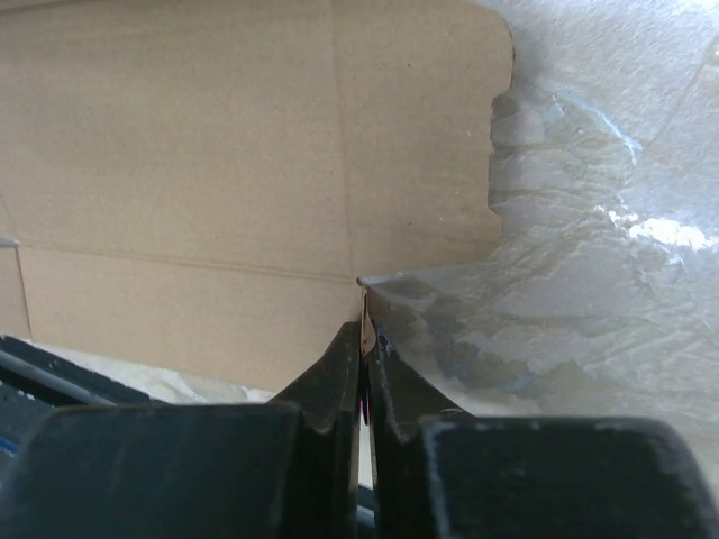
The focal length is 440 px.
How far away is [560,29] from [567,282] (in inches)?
2.53

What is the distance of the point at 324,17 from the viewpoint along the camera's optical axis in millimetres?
116

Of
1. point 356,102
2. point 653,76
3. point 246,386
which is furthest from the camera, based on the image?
point 246,386

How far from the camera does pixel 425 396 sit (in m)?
0.084

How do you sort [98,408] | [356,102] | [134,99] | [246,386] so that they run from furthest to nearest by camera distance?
[246,386] > [134,99] > [356,102] > [98,408]

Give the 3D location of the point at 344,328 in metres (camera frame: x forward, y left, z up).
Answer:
(0.137, 0.008, -0.016)

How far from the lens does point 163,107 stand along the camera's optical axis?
0.477ft

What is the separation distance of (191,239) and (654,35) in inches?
5.91

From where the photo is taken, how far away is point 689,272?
112mm

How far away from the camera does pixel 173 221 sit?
16.3cm

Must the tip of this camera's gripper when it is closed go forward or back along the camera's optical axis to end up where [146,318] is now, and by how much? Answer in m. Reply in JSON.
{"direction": "forward", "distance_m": 0.040}

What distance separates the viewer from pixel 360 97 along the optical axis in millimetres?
121

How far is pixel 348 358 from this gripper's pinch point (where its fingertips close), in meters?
0.041

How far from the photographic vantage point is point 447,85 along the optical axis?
4.40 inches

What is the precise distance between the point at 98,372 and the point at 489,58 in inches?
9.25

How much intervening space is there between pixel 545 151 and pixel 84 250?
184 mm

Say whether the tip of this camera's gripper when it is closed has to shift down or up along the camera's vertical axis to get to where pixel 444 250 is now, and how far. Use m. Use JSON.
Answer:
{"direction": "up", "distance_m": 0.025}

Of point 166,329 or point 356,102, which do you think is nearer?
point 356,102

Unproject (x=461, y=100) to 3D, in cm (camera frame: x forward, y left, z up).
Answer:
(11.2, -2.4, 4.5)

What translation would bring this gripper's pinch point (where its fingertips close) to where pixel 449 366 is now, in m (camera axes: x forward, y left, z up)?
(0.001, -0.029, -0.013)

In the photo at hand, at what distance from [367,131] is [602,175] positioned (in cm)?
6.2

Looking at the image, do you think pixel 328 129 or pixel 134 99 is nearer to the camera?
pixel 328 129

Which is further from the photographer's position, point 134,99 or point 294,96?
point 134,99

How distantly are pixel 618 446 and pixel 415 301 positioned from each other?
0.371ft

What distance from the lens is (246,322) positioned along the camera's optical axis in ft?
0.557

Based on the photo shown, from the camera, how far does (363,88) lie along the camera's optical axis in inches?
4.70

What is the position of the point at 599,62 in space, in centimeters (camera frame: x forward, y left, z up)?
(10.0, -5.3, 4.9)
